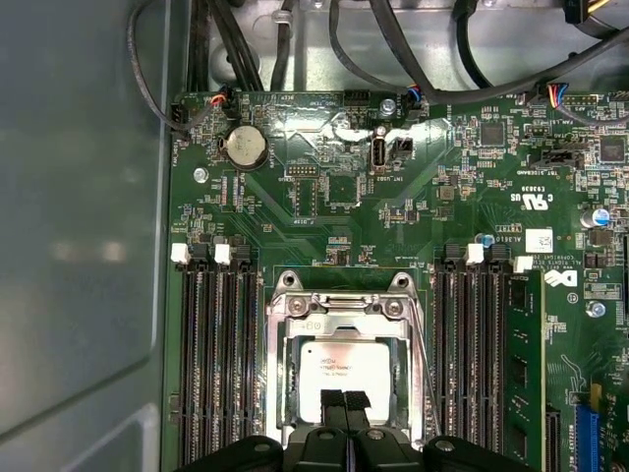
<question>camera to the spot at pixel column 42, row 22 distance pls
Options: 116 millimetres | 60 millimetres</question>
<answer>116 millimetres</answer>
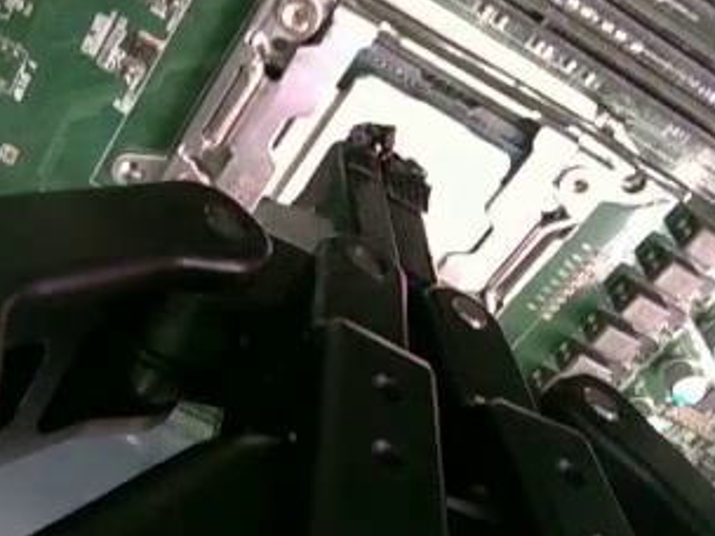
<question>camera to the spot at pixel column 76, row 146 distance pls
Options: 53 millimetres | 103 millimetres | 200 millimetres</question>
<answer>200 millimetres</answer>
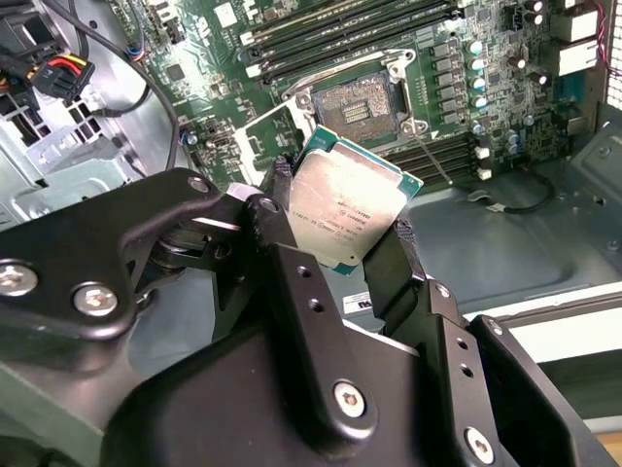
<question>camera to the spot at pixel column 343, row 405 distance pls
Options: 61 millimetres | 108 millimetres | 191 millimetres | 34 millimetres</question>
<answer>61 millimetres</answer>
